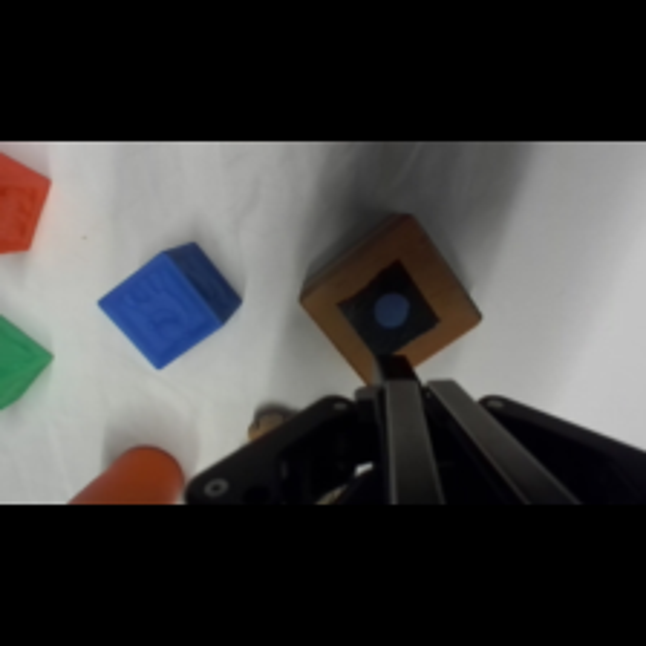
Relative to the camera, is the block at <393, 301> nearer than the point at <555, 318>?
Yes
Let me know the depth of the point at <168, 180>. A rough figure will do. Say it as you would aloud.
Two hundred forty-one millimetres
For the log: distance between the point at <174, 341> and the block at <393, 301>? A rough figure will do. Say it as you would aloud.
One hundred forty-three millimetres
